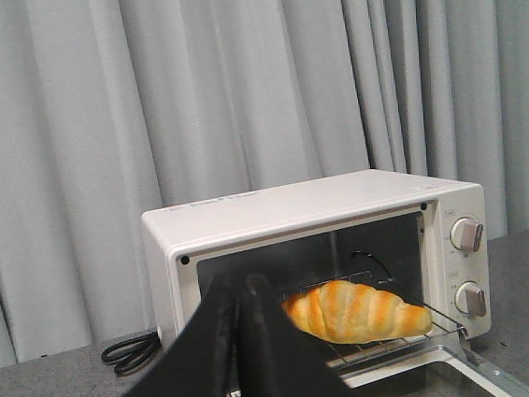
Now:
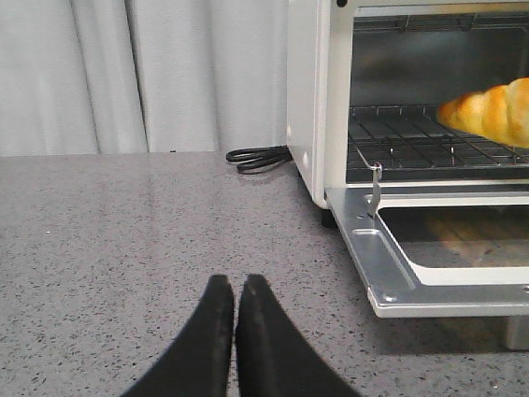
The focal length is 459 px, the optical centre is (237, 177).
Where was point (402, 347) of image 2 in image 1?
out of view
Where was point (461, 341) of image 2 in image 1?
out of view
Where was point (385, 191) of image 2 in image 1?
out of view
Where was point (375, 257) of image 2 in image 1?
out of view
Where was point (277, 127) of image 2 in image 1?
[147, 307]
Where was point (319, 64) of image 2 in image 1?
[175, 311]
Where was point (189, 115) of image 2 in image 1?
[57, 315]
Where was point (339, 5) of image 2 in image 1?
[184, 263]
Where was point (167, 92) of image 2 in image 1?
[32, 297]
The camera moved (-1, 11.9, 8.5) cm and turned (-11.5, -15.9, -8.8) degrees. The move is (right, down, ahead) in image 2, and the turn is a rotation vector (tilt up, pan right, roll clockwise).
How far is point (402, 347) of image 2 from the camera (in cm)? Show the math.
Match in image 1: out of view, so can't triangulate
Depth by eye ≈ 26.1 cm
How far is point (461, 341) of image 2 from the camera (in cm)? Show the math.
Match in image 1: out of view, so can't triangulate
Depth by eye ≈ 26.3 cm
